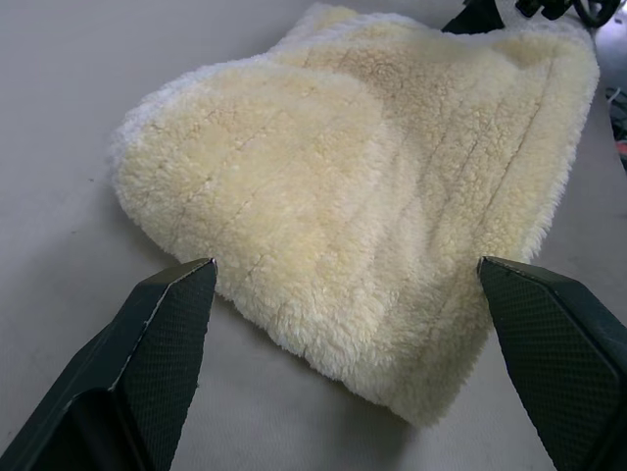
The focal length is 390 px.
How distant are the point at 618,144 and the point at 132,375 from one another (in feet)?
0.758

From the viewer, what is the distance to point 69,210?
142mm

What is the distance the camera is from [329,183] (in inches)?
4.59

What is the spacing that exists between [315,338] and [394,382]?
0.076 ft

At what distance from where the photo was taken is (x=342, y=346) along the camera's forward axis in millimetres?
102

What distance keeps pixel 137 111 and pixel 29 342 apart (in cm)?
7.6

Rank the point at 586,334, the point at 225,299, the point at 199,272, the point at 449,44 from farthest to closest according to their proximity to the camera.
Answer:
the point at 449,44
the point at 225,299
the point at 199,272
the point at 586,334

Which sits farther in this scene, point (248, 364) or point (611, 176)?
point (611, 176)

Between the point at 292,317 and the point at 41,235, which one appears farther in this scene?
the point at 41,235

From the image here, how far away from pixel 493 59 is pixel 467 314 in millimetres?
109

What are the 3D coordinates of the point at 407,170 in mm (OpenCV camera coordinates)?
(31, -22, 126)

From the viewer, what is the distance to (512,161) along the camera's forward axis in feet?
0.389

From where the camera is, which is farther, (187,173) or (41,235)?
(41,235)

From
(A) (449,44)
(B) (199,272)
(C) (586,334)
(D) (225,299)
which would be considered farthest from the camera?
(A) (449,44)

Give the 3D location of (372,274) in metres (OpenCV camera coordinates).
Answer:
(0.017, 0.010, 0.107)

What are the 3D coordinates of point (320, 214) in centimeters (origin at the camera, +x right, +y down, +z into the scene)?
(0.2, -0.7, 11.1)

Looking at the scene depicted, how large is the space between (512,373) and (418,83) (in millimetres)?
104

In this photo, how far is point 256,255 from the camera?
10.3cm

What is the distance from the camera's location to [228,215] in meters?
0.103

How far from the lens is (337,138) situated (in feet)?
0.405

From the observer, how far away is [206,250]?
107mm

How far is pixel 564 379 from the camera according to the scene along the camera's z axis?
0.067 meters
